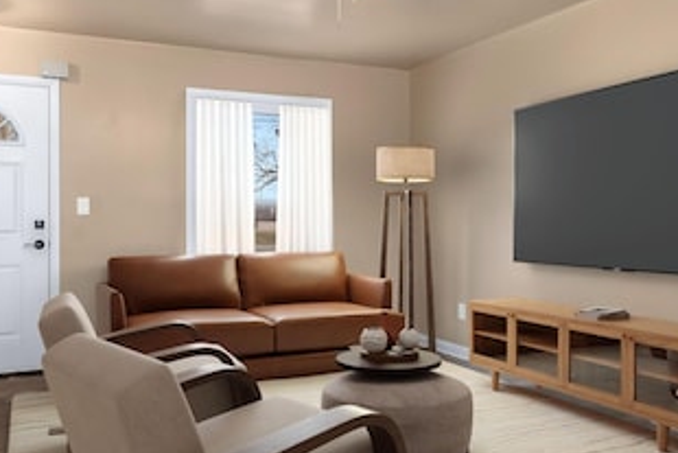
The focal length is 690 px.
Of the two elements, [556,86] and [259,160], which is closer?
[556,86]

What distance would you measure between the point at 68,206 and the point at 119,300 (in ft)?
3.54

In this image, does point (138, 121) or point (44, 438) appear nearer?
point (44, 438)

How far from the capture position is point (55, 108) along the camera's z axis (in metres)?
5.04

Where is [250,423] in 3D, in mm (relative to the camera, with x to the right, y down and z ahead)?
(-298, 667, 2336)

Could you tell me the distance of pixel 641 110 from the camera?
3753 mm

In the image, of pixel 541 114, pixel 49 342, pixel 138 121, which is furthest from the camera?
pixel 138 121

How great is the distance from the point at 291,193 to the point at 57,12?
2200 millimetres

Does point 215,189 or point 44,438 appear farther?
point 215,189

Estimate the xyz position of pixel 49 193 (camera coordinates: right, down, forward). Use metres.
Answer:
(-2.08, -0.23, 5.02)

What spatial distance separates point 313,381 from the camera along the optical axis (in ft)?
15.2

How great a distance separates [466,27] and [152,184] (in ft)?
8.55

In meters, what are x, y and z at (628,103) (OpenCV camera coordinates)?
(1.61, -0.68, 3.83)

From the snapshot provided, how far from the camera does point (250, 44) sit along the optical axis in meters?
5.36

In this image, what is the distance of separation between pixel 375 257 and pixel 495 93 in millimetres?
1790

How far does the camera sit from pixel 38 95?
502cm

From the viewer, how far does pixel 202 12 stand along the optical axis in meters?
4.53

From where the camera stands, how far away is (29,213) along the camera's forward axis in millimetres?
4956

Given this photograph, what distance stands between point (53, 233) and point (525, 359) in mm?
3377

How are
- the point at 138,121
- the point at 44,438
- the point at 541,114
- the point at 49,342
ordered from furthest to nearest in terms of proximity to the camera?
the point at 138,121 → the point at 541,114 → the point at 44,438 → the point at 49,342

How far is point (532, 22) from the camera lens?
470 cm

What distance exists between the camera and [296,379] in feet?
15.4

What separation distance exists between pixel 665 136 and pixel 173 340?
285 centimetres
